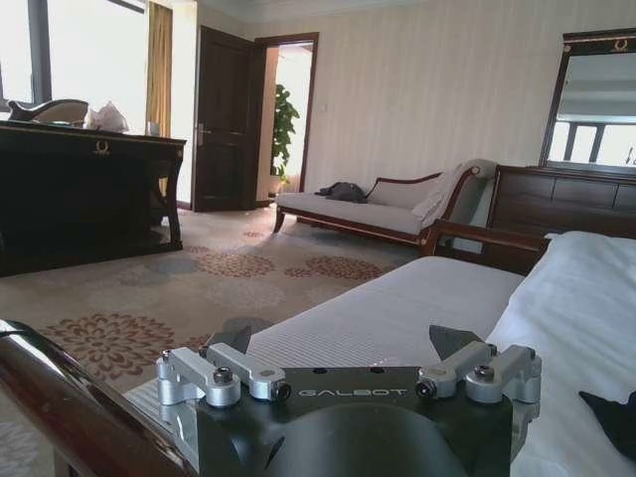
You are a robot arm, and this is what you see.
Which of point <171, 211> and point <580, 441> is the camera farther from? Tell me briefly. Checking point <171, 211> against point <580, 441>, the farther from the camera turns out to be point <171, 211>.
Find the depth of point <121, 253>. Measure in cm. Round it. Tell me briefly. In camera coordinates, point <121, 253> has a depth of 260 cm.
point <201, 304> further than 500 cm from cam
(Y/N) N
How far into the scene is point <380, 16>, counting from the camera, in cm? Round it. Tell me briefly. In camera coordinates, point <380, 16> has a depth of 380 cm.
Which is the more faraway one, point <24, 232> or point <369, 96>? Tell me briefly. Depth comparison of point <24, 232> and point <369, 96>: the farther is point <369, 96>.
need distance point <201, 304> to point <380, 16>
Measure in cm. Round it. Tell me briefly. A string stretched from point <201, 304> to point <380, 16> would measure 332 cm.
